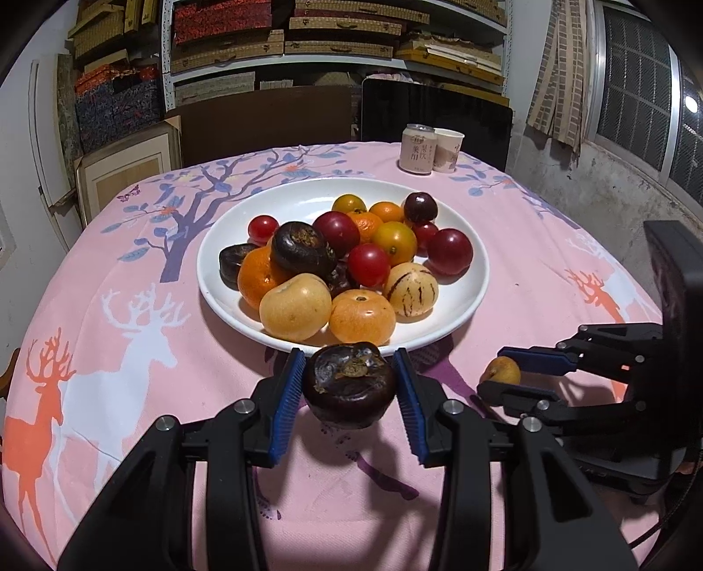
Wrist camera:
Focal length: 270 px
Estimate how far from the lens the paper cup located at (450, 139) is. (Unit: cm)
43.0 cm.
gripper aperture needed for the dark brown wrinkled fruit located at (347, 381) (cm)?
3.9 cm.
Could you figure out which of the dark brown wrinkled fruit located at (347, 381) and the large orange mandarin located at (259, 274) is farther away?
The large orange mandarin.
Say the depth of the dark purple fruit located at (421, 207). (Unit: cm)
23.5 cm.
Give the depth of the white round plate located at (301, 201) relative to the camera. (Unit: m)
0.308 m.
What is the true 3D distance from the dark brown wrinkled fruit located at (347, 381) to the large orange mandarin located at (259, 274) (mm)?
98 mm.
